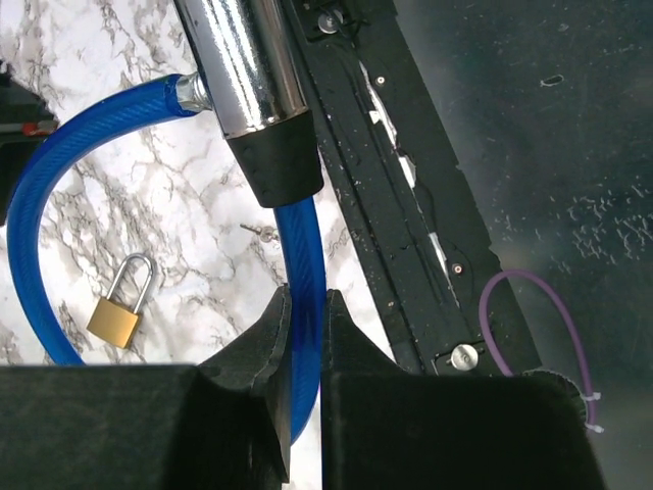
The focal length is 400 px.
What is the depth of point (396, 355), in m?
0.470
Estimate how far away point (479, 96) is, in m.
0.468
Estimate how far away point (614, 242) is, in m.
0.444
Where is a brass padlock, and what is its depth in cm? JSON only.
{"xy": [114, 324], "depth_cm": 48.8}
